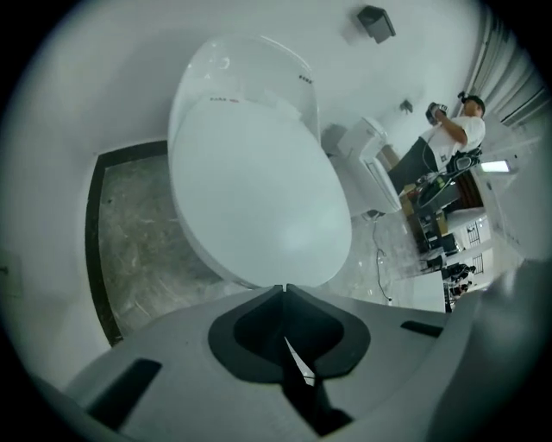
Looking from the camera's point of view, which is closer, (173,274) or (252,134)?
(252,134)

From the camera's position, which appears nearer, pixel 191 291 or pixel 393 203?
pixel 191 291

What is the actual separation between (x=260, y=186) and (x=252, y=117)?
0.579ft

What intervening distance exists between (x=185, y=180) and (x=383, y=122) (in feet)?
6.099

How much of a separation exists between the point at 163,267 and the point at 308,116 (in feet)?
2.461

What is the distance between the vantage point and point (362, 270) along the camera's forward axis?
96.7cm

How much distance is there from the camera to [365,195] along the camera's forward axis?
0.928 m

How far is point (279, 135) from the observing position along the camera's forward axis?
0.262 metres

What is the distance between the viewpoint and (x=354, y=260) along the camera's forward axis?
960 mm

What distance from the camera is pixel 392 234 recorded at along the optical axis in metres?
1.714

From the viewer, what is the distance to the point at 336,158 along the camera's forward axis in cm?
98.8

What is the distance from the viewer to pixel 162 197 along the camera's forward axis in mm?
474

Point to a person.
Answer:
(448,138)

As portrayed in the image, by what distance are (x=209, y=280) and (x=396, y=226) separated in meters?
2.937

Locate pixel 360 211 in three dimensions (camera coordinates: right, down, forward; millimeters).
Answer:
(700, -89, 1055)

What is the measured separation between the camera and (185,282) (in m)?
0.413

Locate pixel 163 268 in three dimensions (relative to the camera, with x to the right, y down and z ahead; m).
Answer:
(-0.453, 0.182, 0.389)
